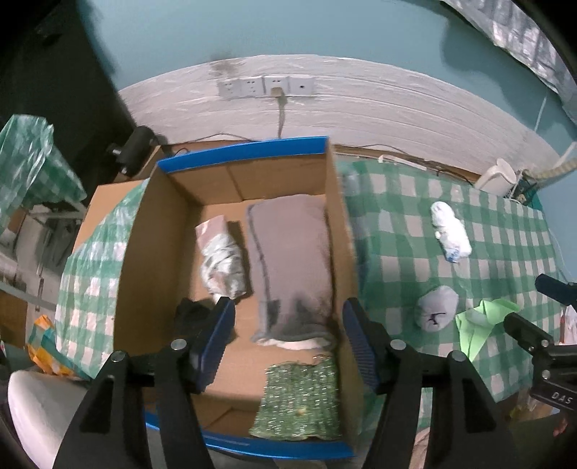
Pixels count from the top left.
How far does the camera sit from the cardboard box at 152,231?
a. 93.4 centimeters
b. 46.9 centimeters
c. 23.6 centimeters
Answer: c
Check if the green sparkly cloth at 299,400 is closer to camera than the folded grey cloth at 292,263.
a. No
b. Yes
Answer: b
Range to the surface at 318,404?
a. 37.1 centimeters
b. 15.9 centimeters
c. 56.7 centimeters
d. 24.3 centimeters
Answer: b
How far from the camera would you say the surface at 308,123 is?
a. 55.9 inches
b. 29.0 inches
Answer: b
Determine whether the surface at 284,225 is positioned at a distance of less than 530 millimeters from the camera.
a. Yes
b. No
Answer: a
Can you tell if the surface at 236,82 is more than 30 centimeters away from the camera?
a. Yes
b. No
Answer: a
